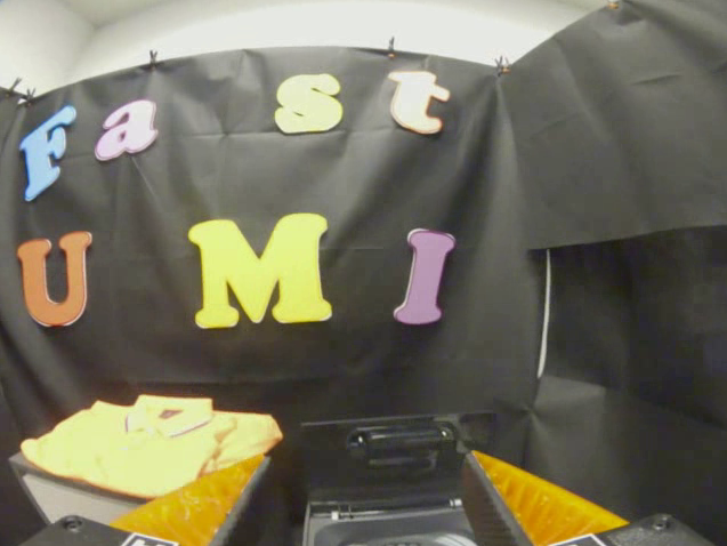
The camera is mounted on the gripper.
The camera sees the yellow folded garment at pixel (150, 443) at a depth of 39.7 centimeters.
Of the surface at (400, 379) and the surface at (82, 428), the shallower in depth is the surface at (82, 428).
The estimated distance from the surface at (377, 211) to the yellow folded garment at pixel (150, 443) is 79.4 centimeters.
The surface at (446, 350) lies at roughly 97.4 centimeters from the camera.
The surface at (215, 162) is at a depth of 89.8 centimeters.
